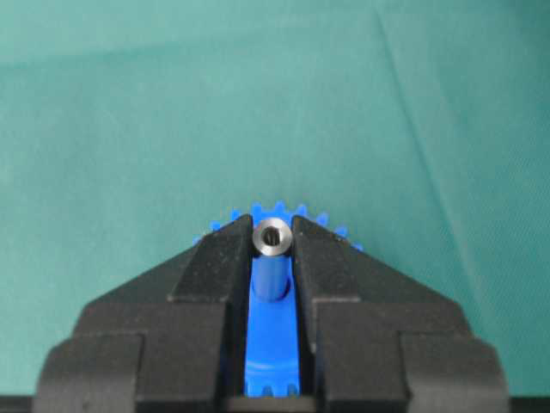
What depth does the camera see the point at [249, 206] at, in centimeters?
26.2 centimetres
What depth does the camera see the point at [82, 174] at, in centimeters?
27.3 centimetres
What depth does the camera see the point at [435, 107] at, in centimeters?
28.0 centimetres
